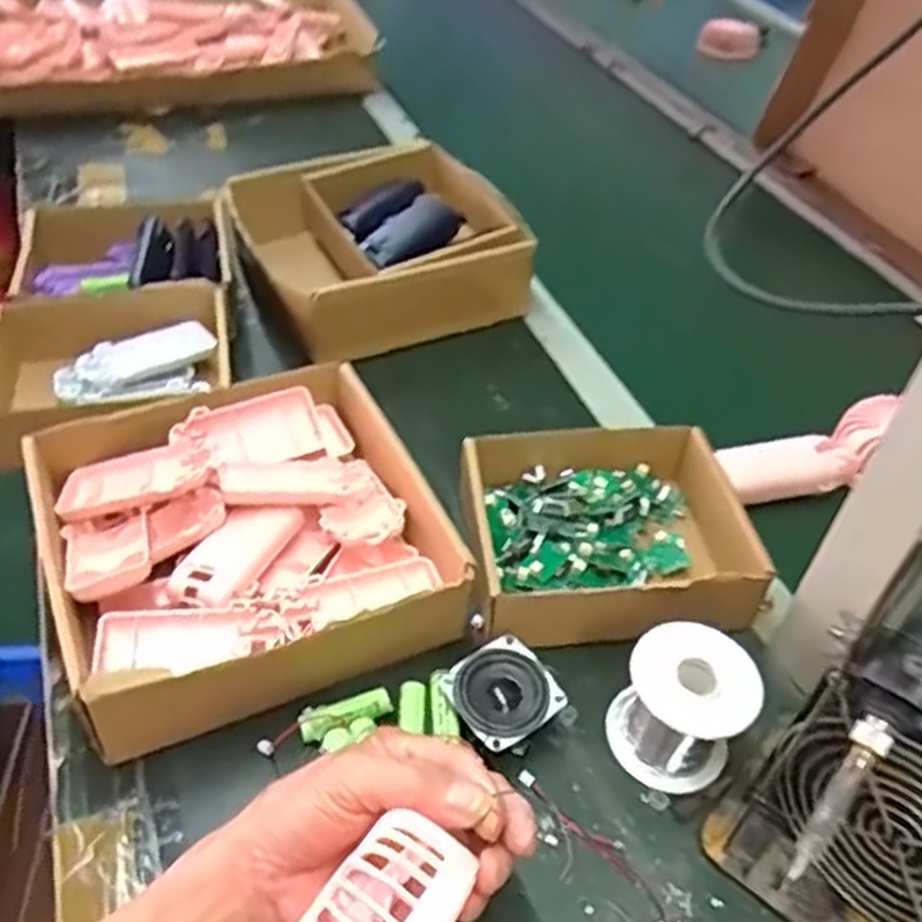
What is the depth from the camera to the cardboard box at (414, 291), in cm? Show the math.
Opposite edges: (261, 275), (517, 212)
True span parallel to the image plane ≈ 23.5 cm
Span in pixels = √((517 − 261)² + (275 − 212)²) = 264 px
Focal length ≈ 880 px
Distance from the camera = focal length × true span ÷ span in pixels = 880 × 23.5 ÷ 264 = 78.3 cm
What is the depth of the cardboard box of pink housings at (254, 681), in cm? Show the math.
Opposite edges: (59, 651), (445, 509)
True span parallel to the image plane ≈ 24.8 cm
Span in pixels = √((445 − 59)² + (651 − 509)²) = 411 px
Distance from the camera = focal length × true span ÷ span in pixels = 880 × 24.8 ÷ 411 = 53.1 cm
